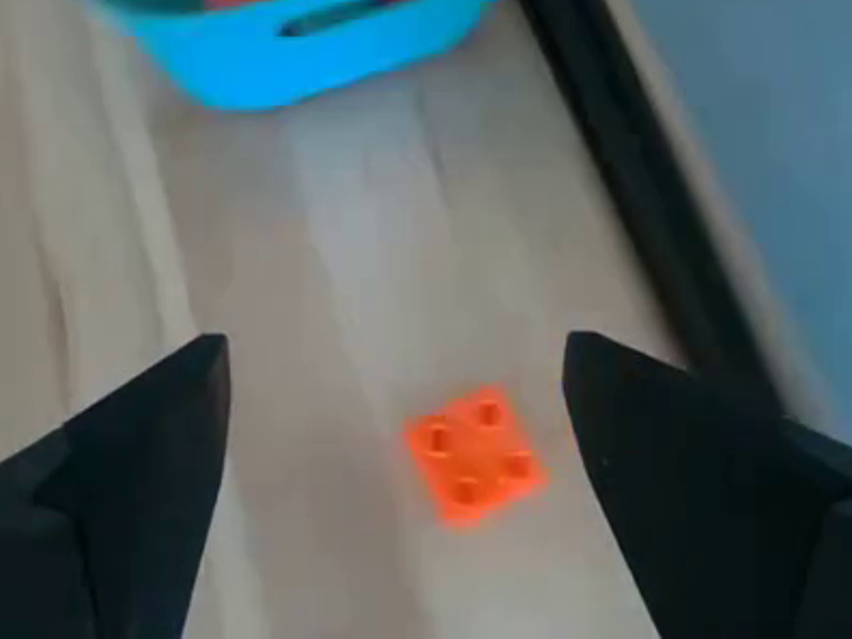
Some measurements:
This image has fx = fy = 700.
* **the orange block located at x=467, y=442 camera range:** 7.9 inches
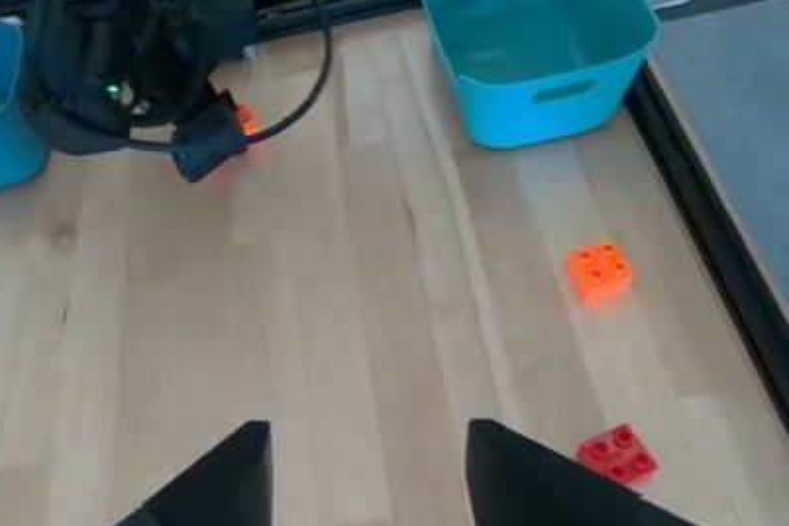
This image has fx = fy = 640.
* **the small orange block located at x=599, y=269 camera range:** 17.3 inches
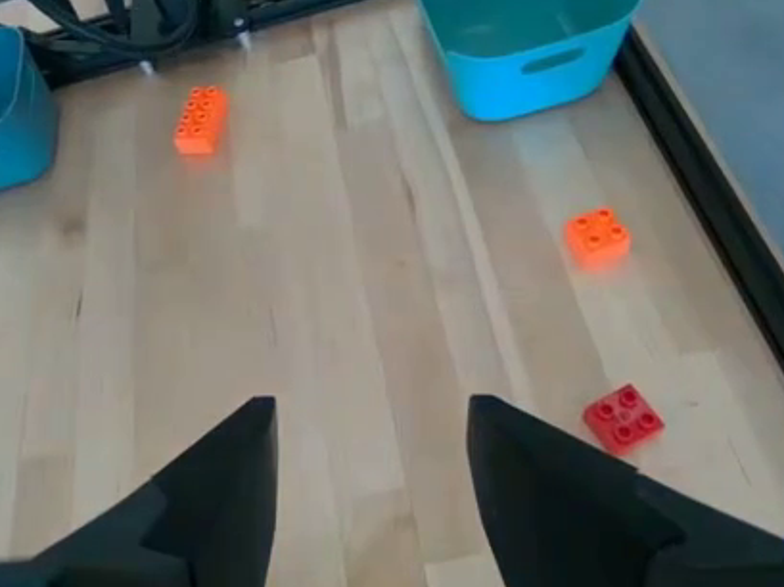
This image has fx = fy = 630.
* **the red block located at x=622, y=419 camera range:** 14.9 inches
